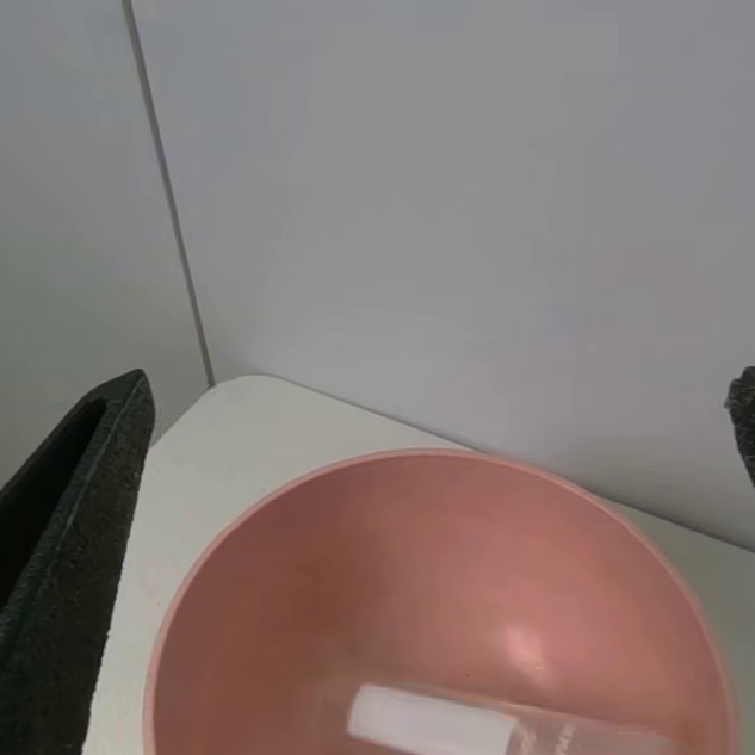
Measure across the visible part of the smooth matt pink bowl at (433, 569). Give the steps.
Physical size: about 14.9 cm
Edge pixels: (159, 640), (712, 640)
Size in pixels = 712 - 159 = 553 px
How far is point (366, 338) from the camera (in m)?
0.339
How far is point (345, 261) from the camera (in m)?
0.314
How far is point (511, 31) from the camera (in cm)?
22.3
